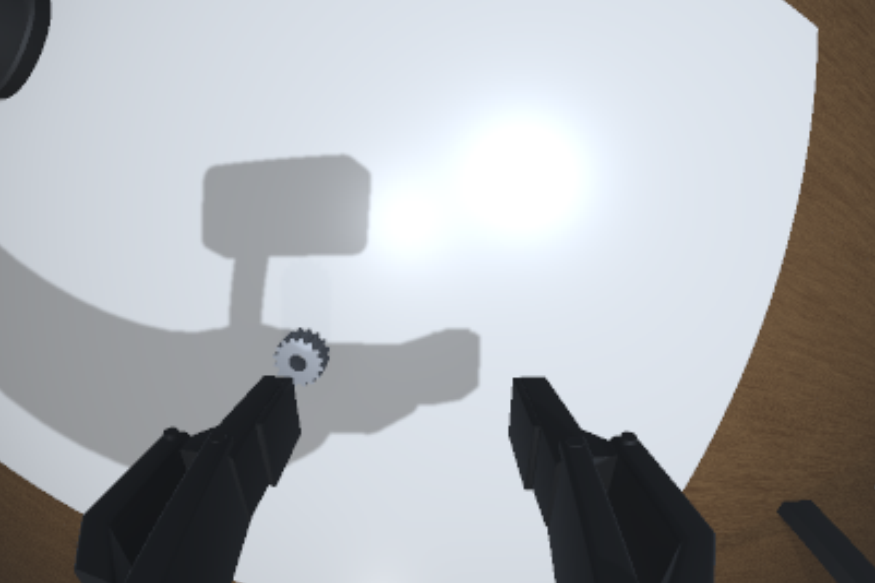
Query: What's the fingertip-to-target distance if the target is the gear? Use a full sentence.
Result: The Euclidean distance from the gripper fingertips to the gear is 9.3cm.
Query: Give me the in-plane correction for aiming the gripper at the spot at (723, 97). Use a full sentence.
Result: The alignment correction needed for the spot at (723, 97) in the gripper frame is 17.7cm to the right and 13.7cm up.
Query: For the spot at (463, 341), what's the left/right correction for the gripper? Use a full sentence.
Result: The sideways correction needed to align the end effector with the spot at (463, 341) is 2.7cm to the right.
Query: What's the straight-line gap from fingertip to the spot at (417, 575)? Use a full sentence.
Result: The distance from the fingertips to the spot at (417, 575) is 20.7cm.
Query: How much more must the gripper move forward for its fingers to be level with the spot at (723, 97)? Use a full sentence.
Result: Ignoring sideways offset, the spot at (723, 97) is ahead of the fingertips along the gripper's pointing direction by 7.9cm.
